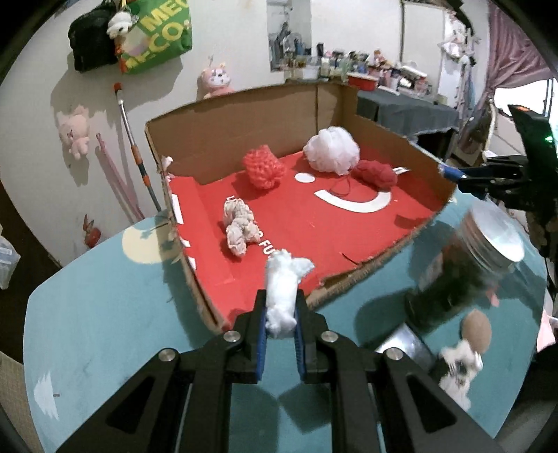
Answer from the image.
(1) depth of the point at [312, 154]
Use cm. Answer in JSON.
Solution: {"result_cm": 31}
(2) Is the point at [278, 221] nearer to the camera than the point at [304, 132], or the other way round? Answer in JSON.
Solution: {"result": "point at [278, 221]"}
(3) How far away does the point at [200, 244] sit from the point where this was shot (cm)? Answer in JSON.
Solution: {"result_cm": 21}
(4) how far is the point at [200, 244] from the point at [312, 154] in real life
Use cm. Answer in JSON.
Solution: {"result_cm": 22}
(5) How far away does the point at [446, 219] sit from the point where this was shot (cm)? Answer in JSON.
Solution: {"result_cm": 27}
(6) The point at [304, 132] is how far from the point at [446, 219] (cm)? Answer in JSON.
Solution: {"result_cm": 29}
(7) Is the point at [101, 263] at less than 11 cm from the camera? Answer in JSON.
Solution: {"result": false}
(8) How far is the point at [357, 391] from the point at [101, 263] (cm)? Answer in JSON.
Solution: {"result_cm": 35}
